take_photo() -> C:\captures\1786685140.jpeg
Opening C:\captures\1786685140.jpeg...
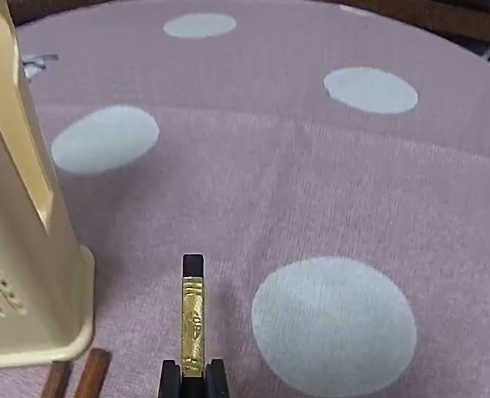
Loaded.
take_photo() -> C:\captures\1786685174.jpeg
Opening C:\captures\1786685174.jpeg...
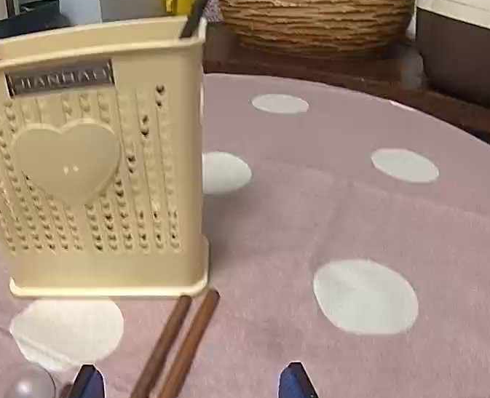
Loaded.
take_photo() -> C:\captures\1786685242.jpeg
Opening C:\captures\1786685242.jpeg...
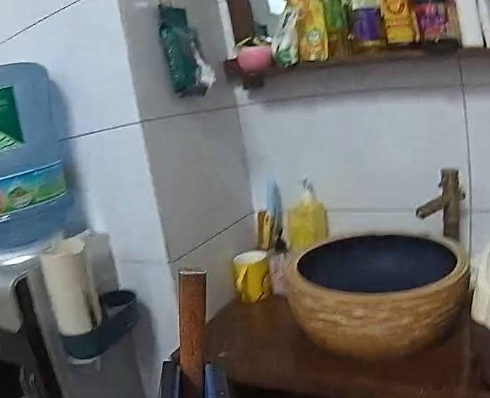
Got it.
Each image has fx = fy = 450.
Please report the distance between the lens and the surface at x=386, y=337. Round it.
71 cm

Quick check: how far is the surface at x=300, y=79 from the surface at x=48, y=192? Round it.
66 cm

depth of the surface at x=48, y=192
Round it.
86 cm

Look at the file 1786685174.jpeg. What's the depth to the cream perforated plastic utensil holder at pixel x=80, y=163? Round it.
21 cm

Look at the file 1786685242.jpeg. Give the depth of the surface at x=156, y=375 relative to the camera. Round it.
102 cm

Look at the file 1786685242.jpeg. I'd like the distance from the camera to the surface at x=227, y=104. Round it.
115 cm

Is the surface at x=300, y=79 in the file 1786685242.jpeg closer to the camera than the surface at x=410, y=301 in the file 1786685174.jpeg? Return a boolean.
False

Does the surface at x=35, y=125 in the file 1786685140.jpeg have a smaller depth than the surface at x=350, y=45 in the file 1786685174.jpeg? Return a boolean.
True

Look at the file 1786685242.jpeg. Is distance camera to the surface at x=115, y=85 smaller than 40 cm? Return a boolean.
False

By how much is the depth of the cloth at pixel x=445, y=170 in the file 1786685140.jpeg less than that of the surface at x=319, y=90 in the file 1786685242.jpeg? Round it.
84 cm

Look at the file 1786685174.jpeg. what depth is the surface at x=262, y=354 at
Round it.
23 cm

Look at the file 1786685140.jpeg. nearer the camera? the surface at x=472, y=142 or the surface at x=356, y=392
The surface at x=356, y=392

